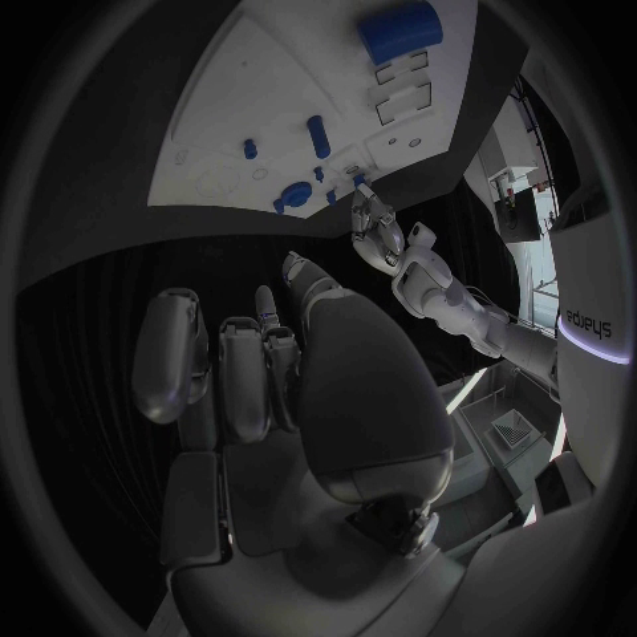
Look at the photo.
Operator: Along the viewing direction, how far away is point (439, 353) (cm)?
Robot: 117.8 centimetres
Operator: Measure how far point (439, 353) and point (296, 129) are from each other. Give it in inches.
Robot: 58.5 inches
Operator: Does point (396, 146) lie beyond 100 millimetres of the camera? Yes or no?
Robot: yes
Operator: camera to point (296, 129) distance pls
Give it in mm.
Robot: 152 millimetres
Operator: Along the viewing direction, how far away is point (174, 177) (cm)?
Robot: 14.5 centimetres
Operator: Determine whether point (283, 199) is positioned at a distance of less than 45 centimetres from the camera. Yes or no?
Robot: yes
